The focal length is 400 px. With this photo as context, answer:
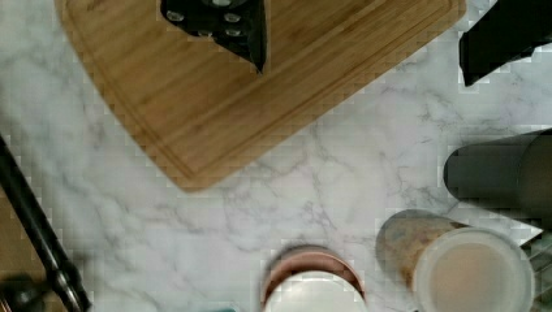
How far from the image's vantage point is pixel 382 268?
18.63 inches

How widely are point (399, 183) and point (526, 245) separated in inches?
6.71

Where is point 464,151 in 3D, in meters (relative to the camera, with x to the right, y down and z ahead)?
(0.207, 0.000, 0.457)

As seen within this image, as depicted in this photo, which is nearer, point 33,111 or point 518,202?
point 518,202

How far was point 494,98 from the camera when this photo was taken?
48.7 centimetres

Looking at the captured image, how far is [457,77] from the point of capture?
1.594ft

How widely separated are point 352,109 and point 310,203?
0.12 metres

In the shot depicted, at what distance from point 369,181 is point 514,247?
0.579 feet

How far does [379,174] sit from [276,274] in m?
0.17

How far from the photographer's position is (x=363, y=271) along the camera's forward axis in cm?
48.4

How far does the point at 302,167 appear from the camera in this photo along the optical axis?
0.48m

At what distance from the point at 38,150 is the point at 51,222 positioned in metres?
0.09

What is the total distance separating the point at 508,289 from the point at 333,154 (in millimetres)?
223

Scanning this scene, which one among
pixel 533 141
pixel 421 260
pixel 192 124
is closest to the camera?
pixel 533 141

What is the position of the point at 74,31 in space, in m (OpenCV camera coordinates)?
(-0.244, -0.142, 0.475)

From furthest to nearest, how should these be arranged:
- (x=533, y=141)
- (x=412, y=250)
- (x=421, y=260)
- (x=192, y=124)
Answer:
(x=192, y=124), (x=412, y=250), (x=421, y=260), (x=533, y=141)

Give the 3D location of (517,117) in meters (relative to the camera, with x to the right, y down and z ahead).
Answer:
(0.285, -0.041, 0.488)

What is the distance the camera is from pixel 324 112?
0.48m

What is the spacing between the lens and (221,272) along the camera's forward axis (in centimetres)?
48.4

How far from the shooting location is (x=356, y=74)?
1.553ft

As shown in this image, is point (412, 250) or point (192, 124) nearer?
point (412, 250)

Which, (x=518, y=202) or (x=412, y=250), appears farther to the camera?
(x=412, y=250)

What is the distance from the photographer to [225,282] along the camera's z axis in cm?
48.4
